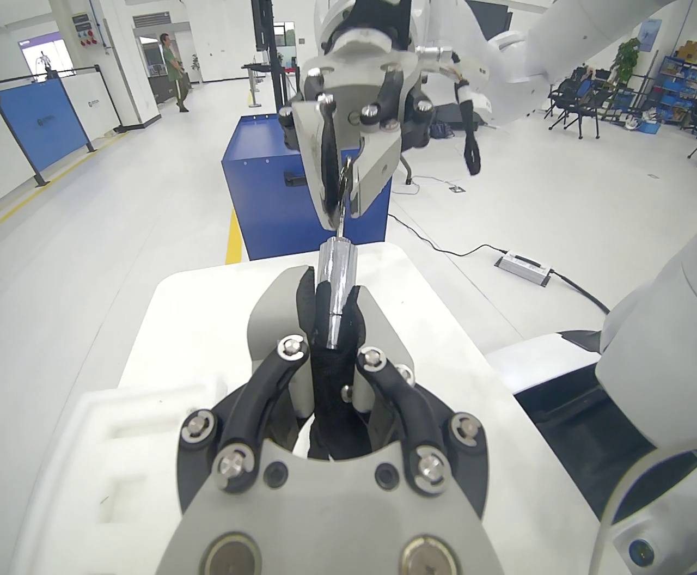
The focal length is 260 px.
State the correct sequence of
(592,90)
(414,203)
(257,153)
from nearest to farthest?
(257,153), (414,203), (592,90)

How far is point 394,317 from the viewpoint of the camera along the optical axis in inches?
19.88

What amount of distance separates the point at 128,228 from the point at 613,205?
416.7 cm

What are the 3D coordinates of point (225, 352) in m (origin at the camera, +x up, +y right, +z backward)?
(-0.106, -0.191, -0.457)

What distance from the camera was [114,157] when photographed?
3.456 m

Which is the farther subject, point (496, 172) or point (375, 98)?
point (496, 172)

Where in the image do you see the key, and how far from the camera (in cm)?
[343,179], 12.0 cm

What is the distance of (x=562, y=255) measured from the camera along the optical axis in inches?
65.67

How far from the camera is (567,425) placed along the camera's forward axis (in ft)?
1.951

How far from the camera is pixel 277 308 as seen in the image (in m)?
0.101

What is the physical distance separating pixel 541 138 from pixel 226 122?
5.131 metres

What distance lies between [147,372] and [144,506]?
215mm

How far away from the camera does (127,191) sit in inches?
100.05

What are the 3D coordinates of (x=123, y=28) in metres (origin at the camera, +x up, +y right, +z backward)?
(4.508, -3.593, -3.884)

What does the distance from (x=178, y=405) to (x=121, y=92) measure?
652.9 cm

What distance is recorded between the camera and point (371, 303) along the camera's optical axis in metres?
0.113

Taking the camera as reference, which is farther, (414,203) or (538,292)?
(414,203)

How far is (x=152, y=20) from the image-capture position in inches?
187.66
